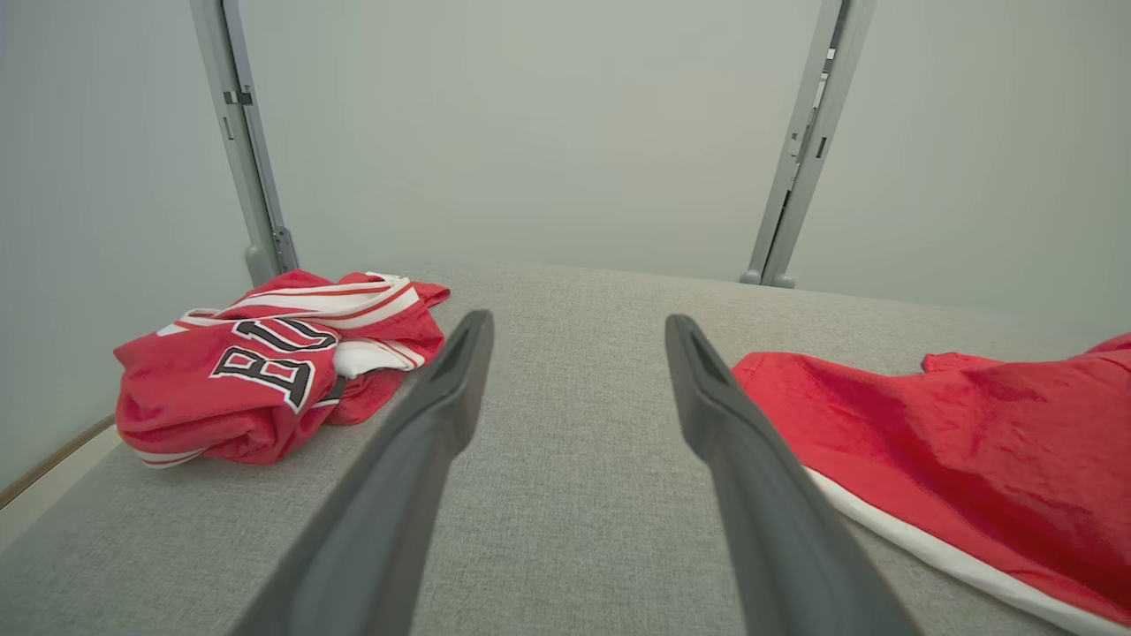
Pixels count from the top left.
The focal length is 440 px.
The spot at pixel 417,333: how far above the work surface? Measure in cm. 3
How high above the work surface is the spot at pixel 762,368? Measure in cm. 2
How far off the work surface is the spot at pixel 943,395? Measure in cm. 5
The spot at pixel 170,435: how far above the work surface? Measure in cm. 4
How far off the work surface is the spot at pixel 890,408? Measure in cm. 3
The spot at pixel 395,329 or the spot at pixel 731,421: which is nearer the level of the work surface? spot at pixel 395,329
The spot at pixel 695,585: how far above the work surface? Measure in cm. 0
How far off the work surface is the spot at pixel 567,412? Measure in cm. 0
